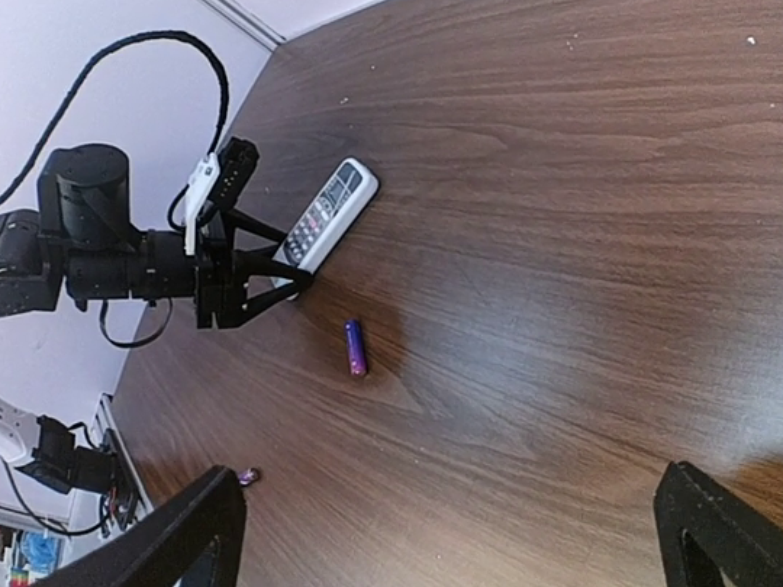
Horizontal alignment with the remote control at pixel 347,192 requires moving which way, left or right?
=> left
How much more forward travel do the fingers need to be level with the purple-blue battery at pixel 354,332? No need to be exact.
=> 23 cm
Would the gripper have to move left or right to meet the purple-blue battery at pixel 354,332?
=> left
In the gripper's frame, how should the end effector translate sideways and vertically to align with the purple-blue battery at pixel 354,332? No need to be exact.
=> 7 cm to the left / 11 cm down
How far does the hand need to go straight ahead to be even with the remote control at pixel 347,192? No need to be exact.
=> 33 cm
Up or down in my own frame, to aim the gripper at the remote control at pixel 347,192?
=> down
